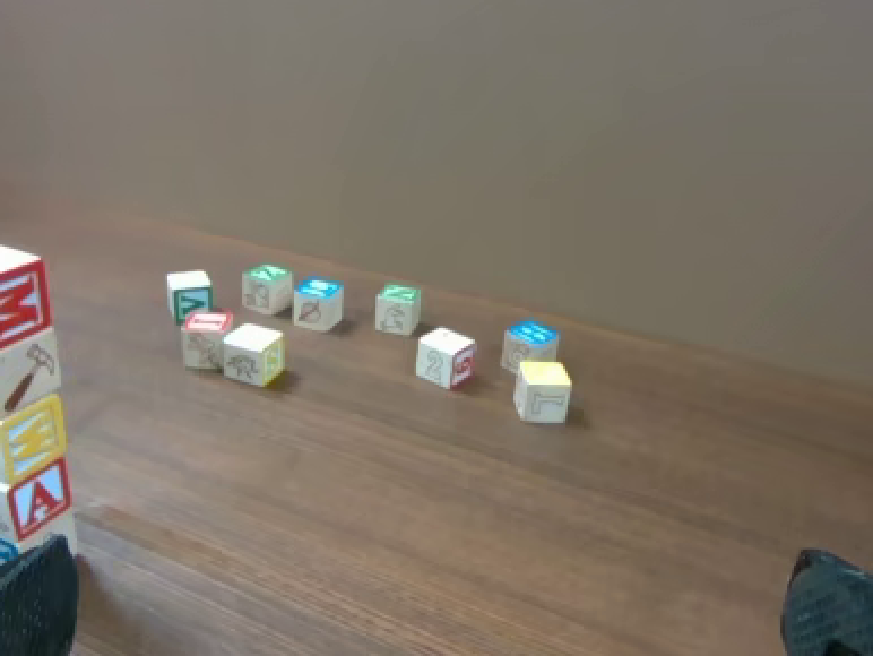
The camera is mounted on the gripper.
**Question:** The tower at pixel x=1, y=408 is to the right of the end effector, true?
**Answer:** no

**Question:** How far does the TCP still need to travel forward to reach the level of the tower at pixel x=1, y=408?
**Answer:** ~170 millimetres

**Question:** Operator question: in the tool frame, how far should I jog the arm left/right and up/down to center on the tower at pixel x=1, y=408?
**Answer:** 169 millimetres to the left; 80 millimetres down

